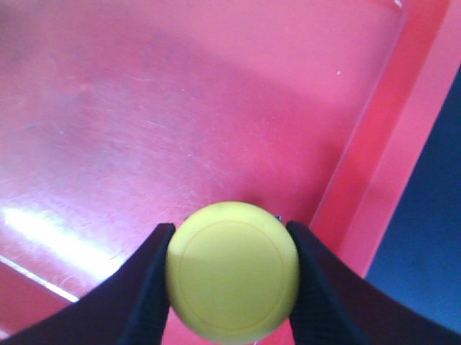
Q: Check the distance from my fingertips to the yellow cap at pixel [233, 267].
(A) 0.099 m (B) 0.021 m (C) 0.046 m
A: B
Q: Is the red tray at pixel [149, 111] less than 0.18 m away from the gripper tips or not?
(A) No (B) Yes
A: B
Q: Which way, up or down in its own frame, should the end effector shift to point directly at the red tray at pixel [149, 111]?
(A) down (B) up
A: B
